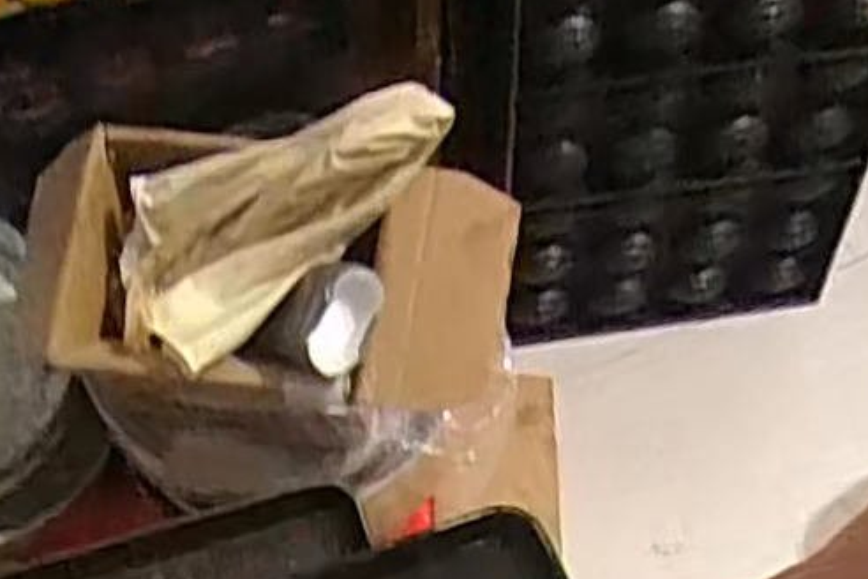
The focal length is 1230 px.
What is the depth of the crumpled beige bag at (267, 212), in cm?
92.3
